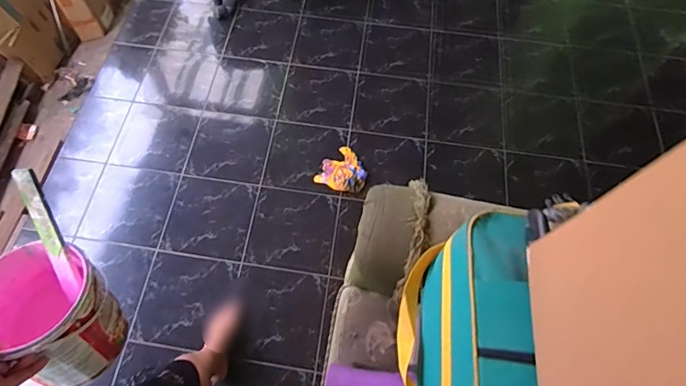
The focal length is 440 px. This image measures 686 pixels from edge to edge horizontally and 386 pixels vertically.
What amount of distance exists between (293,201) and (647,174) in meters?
1.222

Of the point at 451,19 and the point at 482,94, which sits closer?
the point at 482,94

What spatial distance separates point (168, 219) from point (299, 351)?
644 mm

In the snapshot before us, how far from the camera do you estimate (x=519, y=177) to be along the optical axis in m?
1.657

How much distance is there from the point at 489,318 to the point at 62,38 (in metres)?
2.150

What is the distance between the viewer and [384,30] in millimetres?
2058

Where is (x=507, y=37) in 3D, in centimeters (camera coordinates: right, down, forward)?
(70.4, -67.3, 197.9)

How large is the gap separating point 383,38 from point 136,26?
43.98 inches

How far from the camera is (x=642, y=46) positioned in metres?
2.008

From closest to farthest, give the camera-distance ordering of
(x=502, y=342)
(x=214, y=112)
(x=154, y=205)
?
(x=502, y=342)
(x=154, y=205)
(x=214, y=112)

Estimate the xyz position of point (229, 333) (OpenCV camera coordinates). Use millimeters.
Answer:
(-359, 440, 1361)

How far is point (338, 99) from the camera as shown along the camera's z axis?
1.796 m

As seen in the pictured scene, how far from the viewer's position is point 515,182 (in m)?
1.659

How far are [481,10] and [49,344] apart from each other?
2.103 meters

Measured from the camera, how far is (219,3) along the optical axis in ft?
6.343

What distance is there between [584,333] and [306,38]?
5.590ft

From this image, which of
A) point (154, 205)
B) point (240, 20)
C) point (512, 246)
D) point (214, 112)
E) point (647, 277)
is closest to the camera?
point (647, 277)

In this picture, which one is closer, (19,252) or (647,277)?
(647,277)

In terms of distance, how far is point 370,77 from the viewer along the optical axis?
186.4 centimetres

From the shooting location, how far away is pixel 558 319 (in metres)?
0.593

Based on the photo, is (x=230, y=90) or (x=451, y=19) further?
(x=451, y=19)

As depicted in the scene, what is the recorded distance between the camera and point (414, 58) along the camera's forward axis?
193.2cm

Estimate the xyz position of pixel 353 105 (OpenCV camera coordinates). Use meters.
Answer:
(0.038, -0.354, 1.790)
